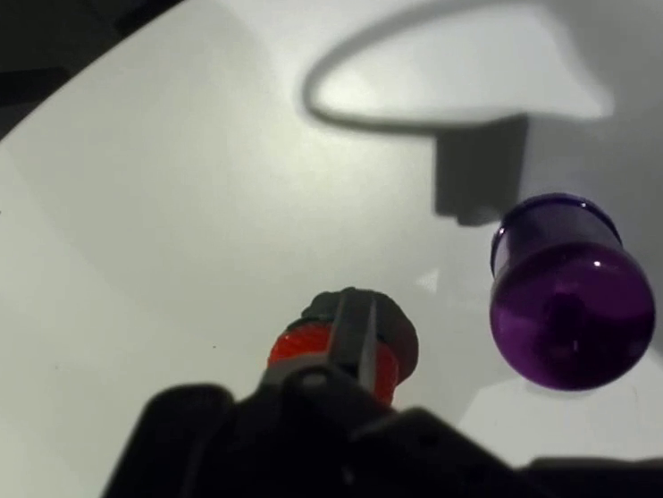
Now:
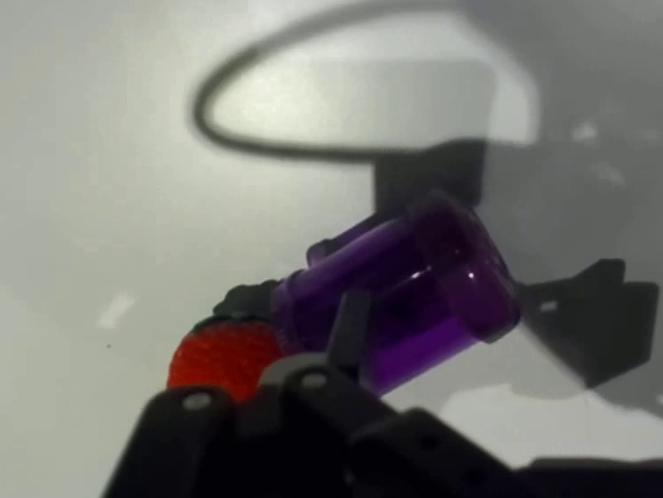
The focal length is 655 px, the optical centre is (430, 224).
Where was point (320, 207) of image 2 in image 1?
[389, 220]
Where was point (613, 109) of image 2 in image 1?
[645, 126]
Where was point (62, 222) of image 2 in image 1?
[176, 237]
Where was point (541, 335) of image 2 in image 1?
hidden
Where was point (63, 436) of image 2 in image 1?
hidden
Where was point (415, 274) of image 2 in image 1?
moved
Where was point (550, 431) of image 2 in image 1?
[601, 421]
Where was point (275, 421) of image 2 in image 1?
on the gripper
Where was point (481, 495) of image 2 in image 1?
on the gripper
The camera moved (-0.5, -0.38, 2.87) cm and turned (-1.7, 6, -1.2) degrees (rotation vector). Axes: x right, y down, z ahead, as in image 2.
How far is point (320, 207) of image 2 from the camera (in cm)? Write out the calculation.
Same point in image 1: (389, 220)
Lens distortion: small
Corrected for the turn = (389, 220) rotated by (1.7, -6, 1.2) degrees = (320, 199)
Disparity in y = 199 - 207 = -8 px, too small to triangulate
Depth ≈ 20.5 cm
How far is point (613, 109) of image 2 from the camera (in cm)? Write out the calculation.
Same point in image 1: (645, 126)
Lens distortion: small
Corrected for the turn = (645, 126) rotated by (1.7, -6, 1.2) degrees = (574, 113)
Disparity in x = 574 - 613 = -39 px
Pixels from centre = 574 - 430 = 144 px
Depth = (focal length · move right - pixels from centre · move ahead) / disparity = (655 · (-0.5) - 144 · 2.87) / (-39) = (-327.5 - 413.28) / (-39) = -740.78 / (-39) = 19.0 cm
